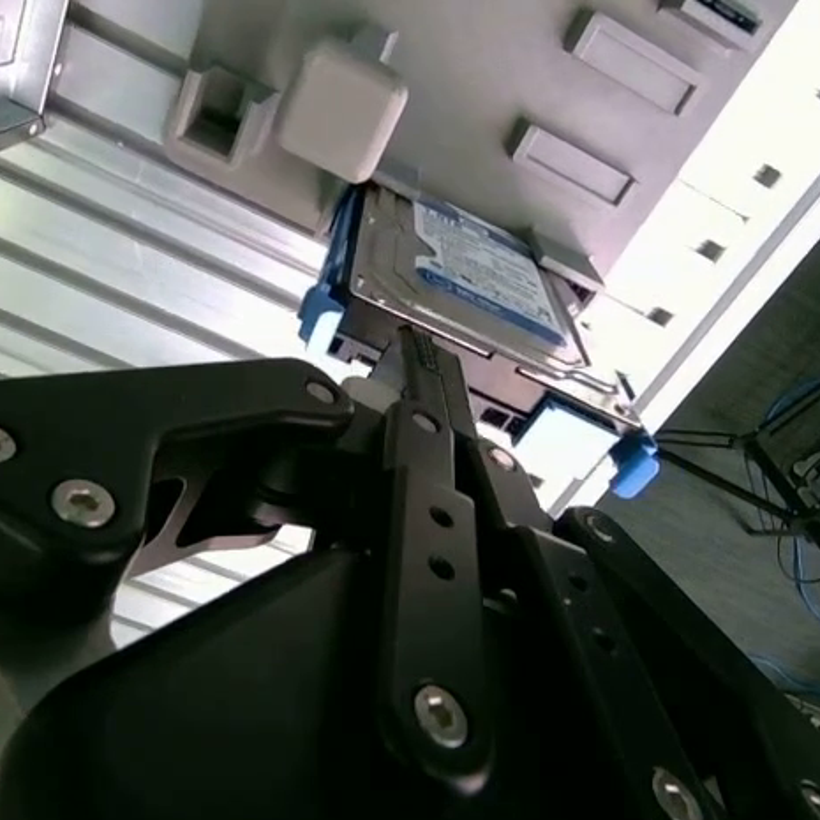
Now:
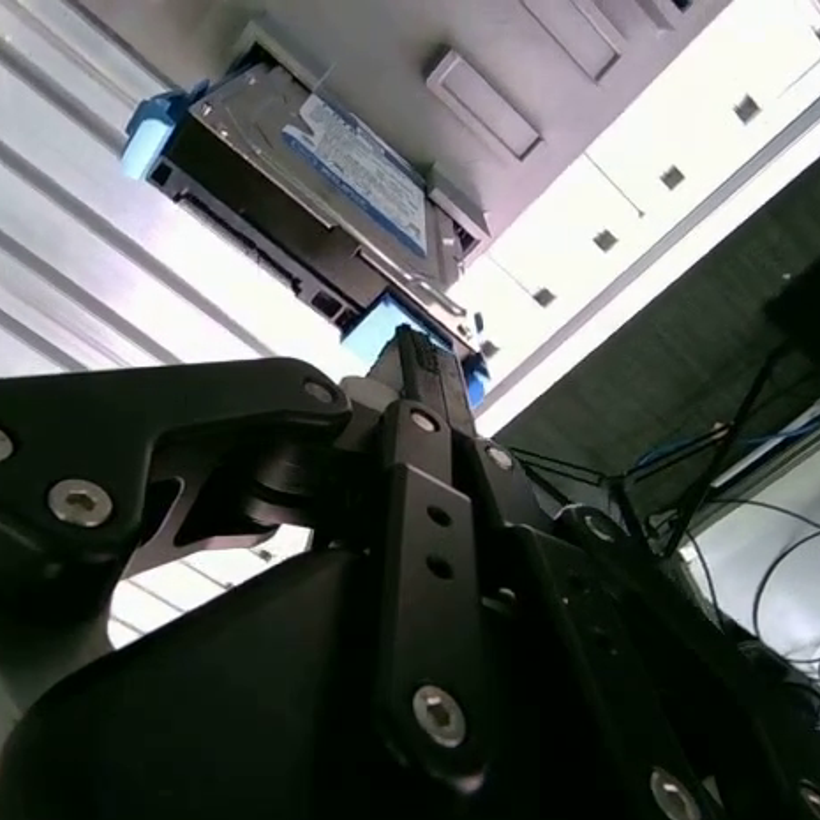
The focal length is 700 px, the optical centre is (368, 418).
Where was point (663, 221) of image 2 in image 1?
[769, 220]
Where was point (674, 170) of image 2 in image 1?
[767, 168]
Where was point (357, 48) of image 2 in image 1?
[440, 144]
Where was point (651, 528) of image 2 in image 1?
[798, 477]
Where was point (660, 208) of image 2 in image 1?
[763, 209]
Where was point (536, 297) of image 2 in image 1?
[653, 317]
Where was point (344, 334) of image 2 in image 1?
[515, 438]
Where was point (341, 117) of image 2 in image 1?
[443, 214]
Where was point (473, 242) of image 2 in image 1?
[589, 294]
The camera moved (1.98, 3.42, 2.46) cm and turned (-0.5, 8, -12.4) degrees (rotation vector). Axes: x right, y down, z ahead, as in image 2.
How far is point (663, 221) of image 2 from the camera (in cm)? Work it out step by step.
Same point in image 1: (769, 220)
Lens distortion: small
Without the rotation = (769, 220) rotated by (0.5, -8, 12.4) degrees = (680, 302)
Shift in y = 302 - 221 = 81 px
Pixels from centre = 302 - 418 = -116 px
Depth = (focal length * move down - pixels from centre * move ahead) / shift = (700 * 3.42 - (-116) * 2.46) / 81 = (2394 - (-285.36)) / 81 = 2679.36 / 81 = 33.1 cm
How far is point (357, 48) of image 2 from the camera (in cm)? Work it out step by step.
Same point in image 1: (440, 144)
Lens distortion: small
Without the rotation = (440, 144) rotated by (0.5, -8, 12.4) degrees = (400, 151)
Shift in y = 151 - 48 = 103 px
Pixels from centre = 151 - 418 = -267 px
Depth = (focal length * move down - pixels from centre * move ahead) / shift = (700 * 3.42 - (-267) * 2.46) / 103 = (2394 - (-656.82)) / 103 = 3050.82 / 103 = 29.6 cm
